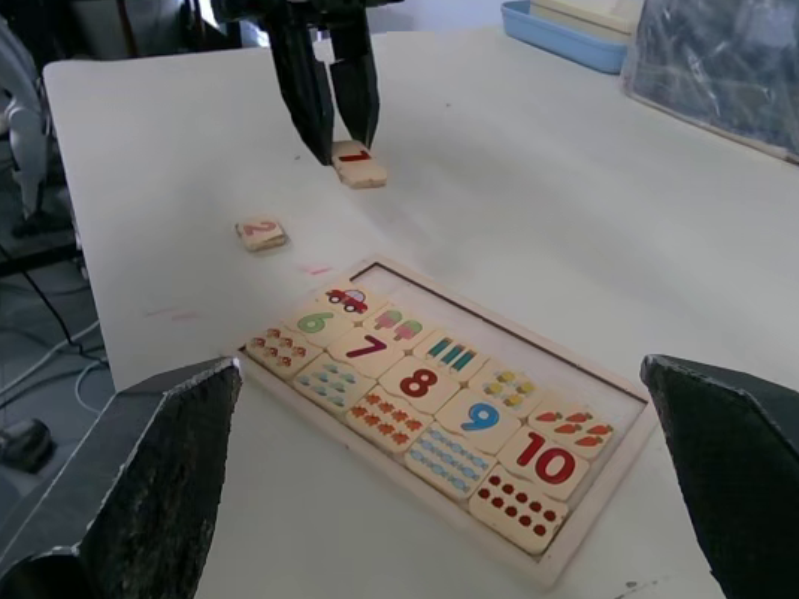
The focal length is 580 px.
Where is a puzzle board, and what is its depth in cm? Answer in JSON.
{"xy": [517, 447], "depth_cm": 26.5}
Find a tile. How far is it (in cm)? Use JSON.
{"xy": [508, 505], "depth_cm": 24.2}
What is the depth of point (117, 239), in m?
0.395
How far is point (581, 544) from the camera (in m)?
0.232
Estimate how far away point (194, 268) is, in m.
0.370
